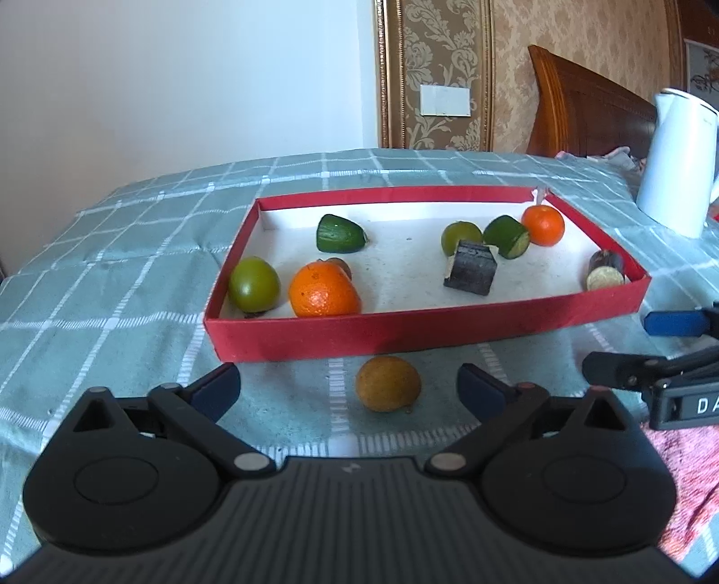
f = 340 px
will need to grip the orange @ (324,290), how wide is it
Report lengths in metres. 0.036 m
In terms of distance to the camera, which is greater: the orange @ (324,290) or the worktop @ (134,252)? I'd go with the worktop.
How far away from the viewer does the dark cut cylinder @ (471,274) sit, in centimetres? 21.3 cm or so.
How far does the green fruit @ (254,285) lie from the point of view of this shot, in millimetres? Roughly 201 mm.
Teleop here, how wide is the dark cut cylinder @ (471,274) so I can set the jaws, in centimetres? 3.3 cm, roughly.
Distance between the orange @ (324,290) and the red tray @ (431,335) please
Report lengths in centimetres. Just about 6.4 cm.
